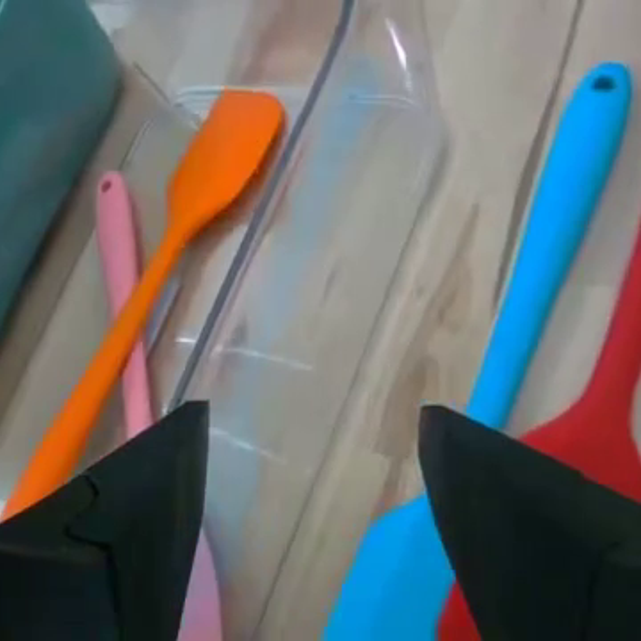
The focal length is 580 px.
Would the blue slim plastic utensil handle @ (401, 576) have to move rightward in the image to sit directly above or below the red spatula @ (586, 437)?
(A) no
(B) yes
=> (B) yes
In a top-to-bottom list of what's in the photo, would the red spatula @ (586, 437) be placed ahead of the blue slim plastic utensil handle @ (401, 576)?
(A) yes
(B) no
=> (A) yes
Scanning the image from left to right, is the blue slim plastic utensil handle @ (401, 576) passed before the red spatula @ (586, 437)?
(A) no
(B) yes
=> (B) yes
